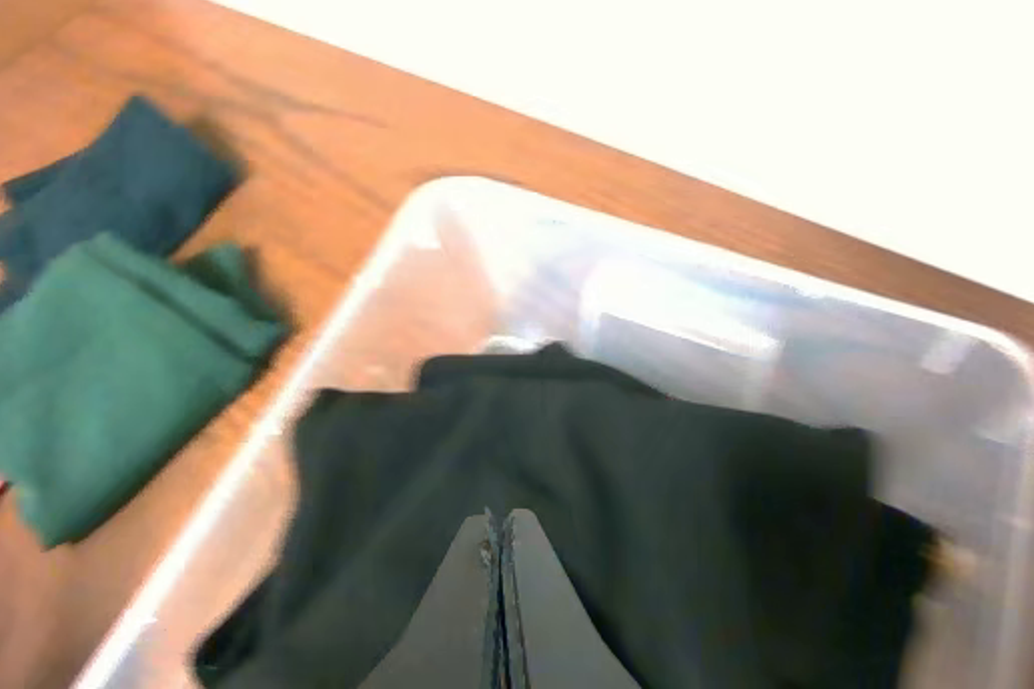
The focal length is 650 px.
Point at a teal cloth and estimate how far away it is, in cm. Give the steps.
Location: (67, 401)
Edges: (29, 292), (175, 452)
Size in the image = √((175 − 29)² + (452 − 292)²) = 217 px
Actual size ≈ 12.8 cm
Depth = focal length × actual size / size in the image = 650 × 12.8 / 217 = 38.3 cm
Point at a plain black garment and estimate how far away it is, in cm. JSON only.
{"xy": [748, 569], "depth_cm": 22.2}
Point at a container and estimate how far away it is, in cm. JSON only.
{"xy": [501, 271], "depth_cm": 36.0}
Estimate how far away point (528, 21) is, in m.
0.46
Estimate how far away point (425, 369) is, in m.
0.34
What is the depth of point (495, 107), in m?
0.54
